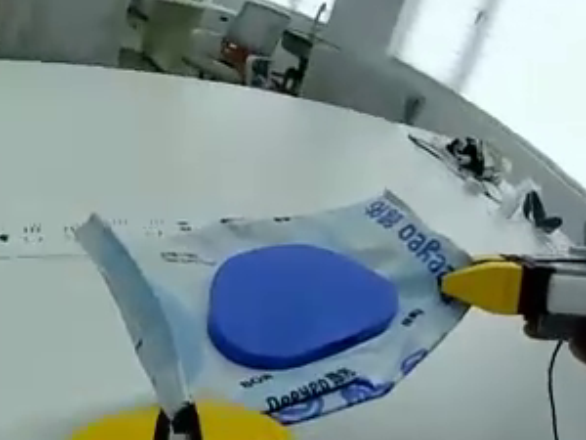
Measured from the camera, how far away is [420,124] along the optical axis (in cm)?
250.6

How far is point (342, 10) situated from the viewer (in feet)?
9.443

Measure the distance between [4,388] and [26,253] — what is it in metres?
0.142

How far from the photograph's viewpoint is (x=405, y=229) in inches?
10.25

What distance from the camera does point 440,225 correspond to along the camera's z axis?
0.800 m

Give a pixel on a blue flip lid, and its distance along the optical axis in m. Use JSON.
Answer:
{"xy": [299, 304], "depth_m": 0.179}

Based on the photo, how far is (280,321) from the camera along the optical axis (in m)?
0.165

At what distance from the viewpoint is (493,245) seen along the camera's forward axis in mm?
857

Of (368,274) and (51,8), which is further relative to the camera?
(51,8)

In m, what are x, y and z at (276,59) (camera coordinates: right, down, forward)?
(-0.076, -1.145, 2.823)

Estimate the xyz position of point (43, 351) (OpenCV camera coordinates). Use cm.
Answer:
(-17.6, 9.8, 24.8)

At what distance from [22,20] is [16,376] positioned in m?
1.357

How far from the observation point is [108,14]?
122.9cm

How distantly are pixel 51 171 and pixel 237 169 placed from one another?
28.0 cm

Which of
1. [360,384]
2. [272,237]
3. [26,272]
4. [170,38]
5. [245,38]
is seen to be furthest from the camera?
[170,38]

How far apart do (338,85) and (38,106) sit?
3.970 ft

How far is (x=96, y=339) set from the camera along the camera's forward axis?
0.281 metres

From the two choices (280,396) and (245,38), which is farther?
(245,38)
